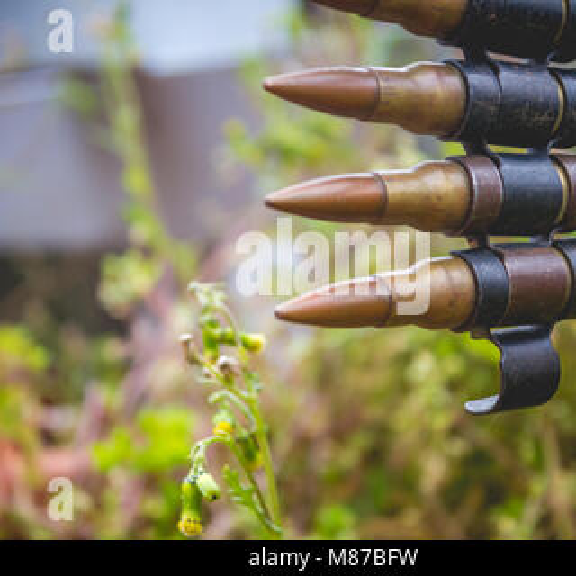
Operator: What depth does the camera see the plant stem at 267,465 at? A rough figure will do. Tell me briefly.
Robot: The depth of the plant stem at 267,465 is 7 inches.
